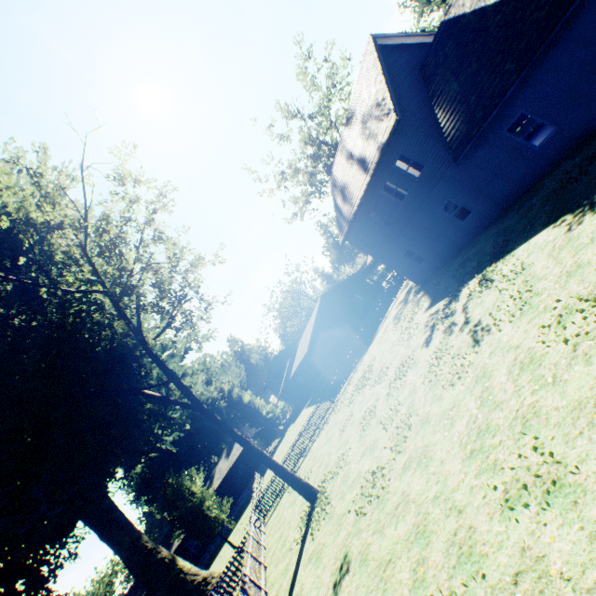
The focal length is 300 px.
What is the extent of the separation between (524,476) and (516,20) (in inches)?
586

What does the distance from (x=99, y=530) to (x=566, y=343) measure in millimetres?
30236

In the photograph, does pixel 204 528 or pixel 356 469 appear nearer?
pixel 356 469

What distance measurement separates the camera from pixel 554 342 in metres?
6.20

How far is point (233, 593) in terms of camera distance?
16.9 metres

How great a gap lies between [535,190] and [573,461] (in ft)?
41.2

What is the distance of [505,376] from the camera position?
7043mm

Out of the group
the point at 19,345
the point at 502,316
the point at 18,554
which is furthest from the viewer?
the point at 18,554

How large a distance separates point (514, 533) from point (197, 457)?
57667 millimetres

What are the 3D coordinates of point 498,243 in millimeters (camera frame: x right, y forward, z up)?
(8634, 12820, 2344)

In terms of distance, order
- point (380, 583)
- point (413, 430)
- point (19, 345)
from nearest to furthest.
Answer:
point (380, 583)
point (413, 430)
point (19, 345)

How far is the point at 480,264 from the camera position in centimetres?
1335

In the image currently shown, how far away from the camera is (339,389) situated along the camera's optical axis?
2588cm

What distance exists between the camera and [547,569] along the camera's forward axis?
3891mm

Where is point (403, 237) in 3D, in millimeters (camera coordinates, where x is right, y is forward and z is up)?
(7232, 20391, 4110)

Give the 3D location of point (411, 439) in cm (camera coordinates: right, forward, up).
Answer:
(355, 936, -443)

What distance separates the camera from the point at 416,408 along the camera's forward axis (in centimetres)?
1034

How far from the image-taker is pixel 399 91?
1609 centimetres

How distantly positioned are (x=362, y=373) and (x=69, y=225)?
1932 centimetres

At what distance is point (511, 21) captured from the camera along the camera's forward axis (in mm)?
11008

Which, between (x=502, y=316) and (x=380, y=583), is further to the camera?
(x=502, y=316)

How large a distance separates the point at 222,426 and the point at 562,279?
1446 cm

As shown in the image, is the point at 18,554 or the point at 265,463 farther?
the point at 18,554
